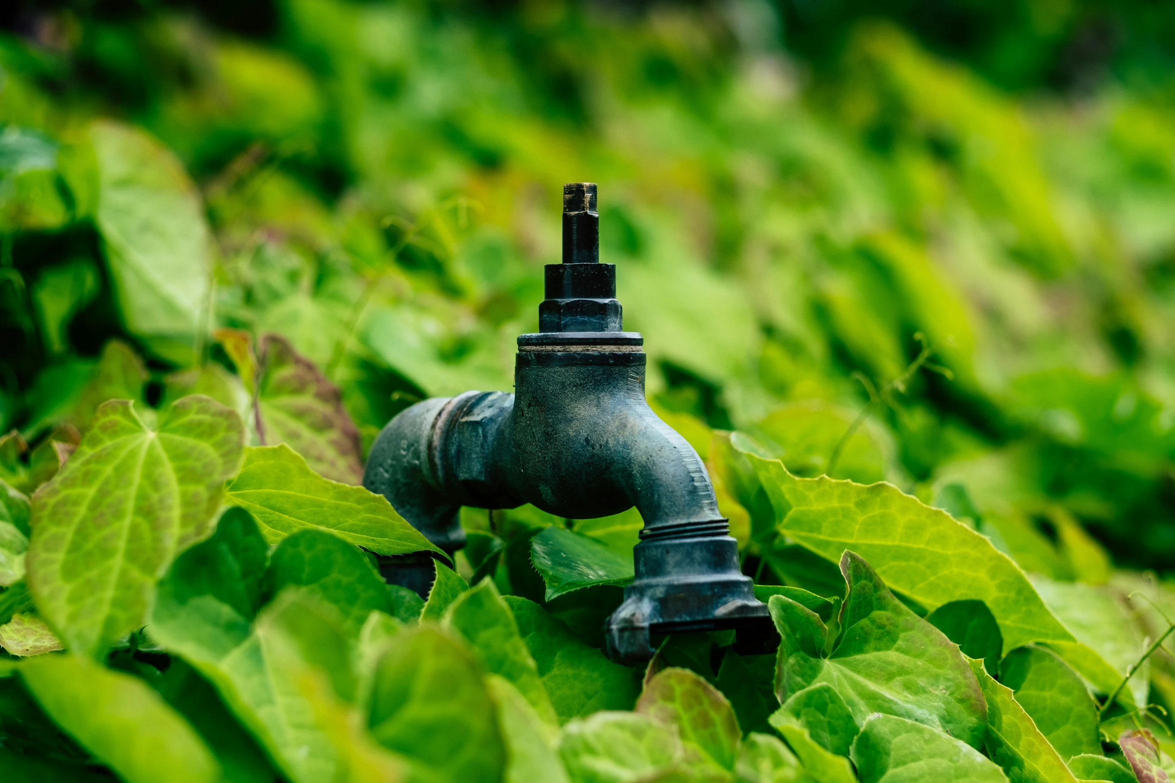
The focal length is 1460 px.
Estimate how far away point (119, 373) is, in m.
0.420
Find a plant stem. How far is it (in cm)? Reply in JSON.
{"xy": [878, 398], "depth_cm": 41.0}
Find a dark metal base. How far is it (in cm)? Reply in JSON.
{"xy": [687, 597], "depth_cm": 29.9}
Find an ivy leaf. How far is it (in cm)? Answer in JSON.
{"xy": [910, 548], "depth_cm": 35.4}
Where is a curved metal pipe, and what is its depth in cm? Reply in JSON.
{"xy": [576, 459], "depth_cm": 32.8}
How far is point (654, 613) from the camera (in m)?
0.301
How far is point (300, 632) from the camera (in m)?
0.267
